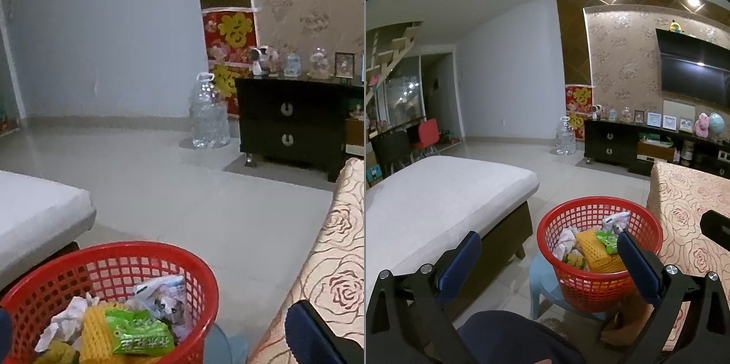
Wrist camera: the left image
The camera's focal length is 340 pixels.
Could you tell me whether the green wrapper at (142,337) would fit into a gap 1 inch wide? Write 1 for yes and 0 for no.
Answer:
0
